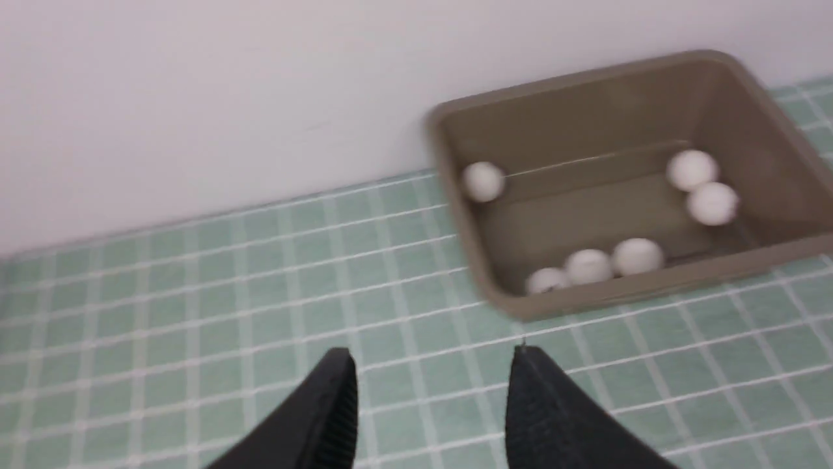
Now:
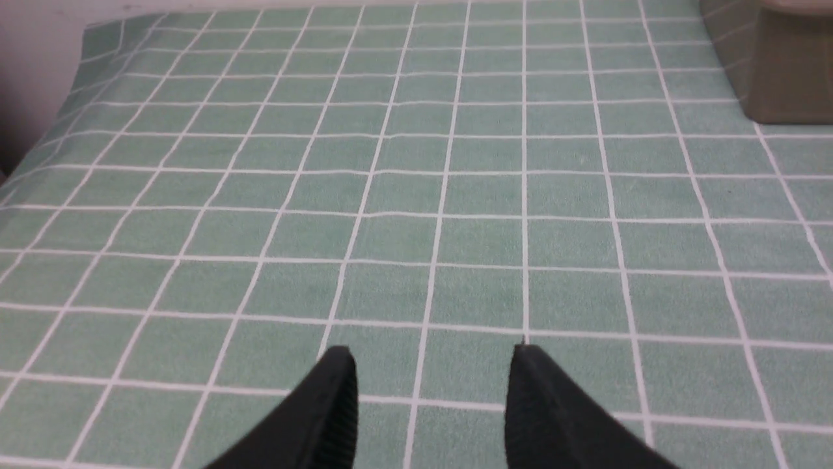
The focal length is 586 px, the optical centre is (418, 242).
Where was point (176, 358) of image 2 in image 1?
out of view
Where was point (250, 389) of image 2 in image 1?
out of view
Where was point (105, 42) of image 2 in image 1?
out of view
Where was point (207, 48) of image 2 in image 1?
[57, 317]
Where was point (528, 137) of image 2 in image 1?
hidden
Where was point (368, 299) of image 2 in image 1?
out of view
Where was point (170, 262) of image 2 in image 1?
out of view
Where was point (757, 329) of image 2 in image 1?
out of view
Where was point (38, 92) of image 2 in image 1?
out of view
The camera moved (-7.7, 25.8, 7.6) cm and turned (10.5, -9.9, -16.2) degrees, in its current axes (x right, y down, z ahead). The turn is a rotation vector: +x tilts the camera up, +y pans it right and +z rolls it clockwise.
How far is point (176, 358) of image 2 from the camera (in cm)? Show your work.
In image 1: out of view, so can't triangulate
Estimated depth ≈ 28.5 cm
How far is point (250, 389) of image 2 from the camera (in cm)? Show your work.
In image 1: out of view, so can't triangulate
Estimated depth ≈ 27.0 cm
